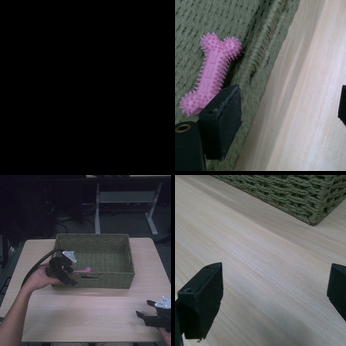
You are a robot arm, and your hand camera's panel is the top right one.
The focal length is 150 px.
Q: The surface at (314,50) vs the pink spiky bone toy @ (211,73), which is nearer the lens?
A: pink spiky bone toy @ (211,73)
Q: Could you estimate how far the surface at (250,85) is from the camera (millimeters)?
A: 133
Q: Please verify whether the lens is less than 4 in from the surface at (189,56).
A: no
